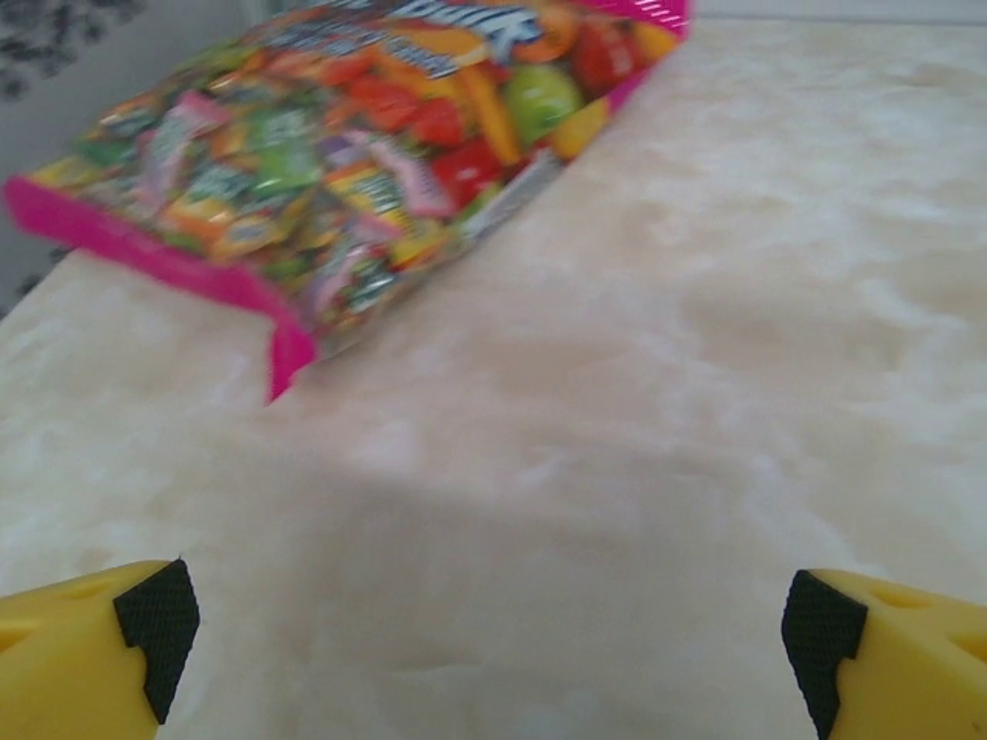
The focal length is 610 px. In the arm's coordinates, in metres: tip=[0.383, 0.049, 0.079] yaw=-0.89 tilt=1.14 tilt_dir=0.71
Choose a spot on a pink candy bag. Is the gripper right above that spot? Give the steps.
Pink candy bag: at (355, 139)
Spot straight below the gripper: (502, 692)
Gap right in the picture ≈ -0.049 m
Gap up in the picture ≈ 0.170 m
Picture right, in the arm's axes = (cos(yaw), sin(yaw)) = (cos(-0.89), sin(-0.89)) = (0.629, -0.777)
Picture up, in the arm's axes = (-sin(yaw), cos(yaw)) = (0.777, 0.629)
Move = gap right * picture right + gap up * picture up = -0.049 * (0.629, -0.777) + 0.170 * (0.777, 0.629) = (0.101, 0.145) m
New position = tip + move = (0.383, 0.049) + (0.101, 0.145) = (0.484, 0.194) m
Distance to move = sqrt(0.101^2 + 0.145^2) = 0.177 m
Lined up (within 0.02 m)? 0.177 >= 0.02, so no
